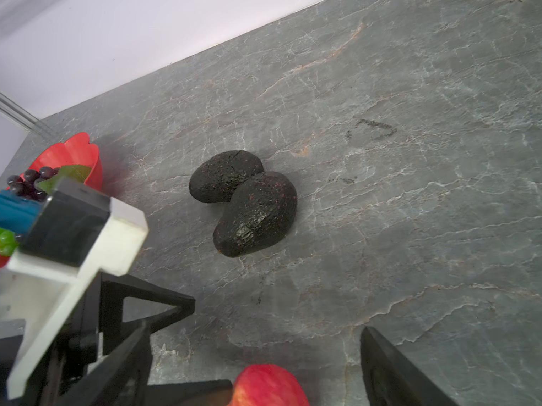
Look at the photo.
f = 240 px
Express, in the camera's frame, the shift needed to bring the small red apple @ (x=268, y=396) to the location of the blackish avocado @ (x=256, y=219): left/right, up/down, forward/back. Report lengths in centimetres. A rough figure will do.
left by 1, then up by 10, then forward by 6
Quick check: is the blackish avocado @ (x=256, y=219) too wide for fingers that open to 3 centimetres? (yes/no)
Yes
